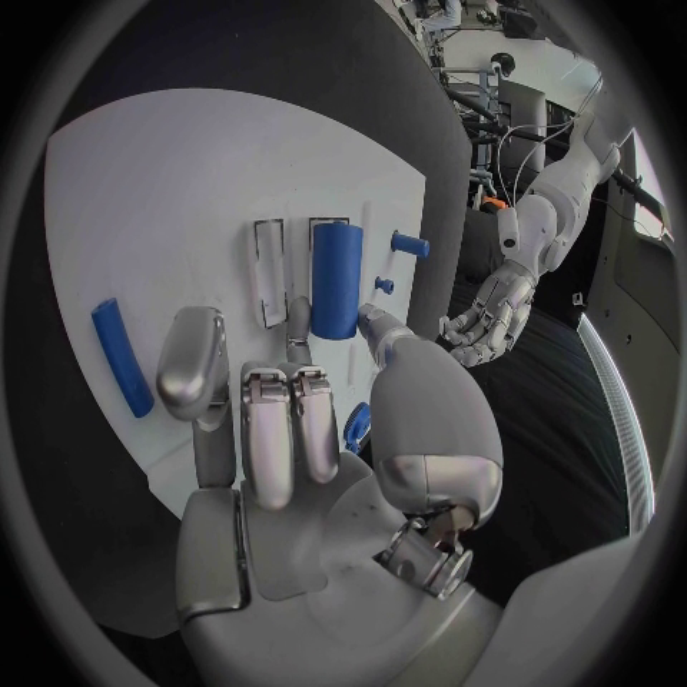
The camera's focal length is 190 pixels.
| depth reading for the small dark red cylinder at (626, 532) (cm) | Not found. |
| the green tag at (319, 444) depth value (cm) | Green tag not visible. |
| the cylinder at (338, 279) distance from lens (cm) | 12 |
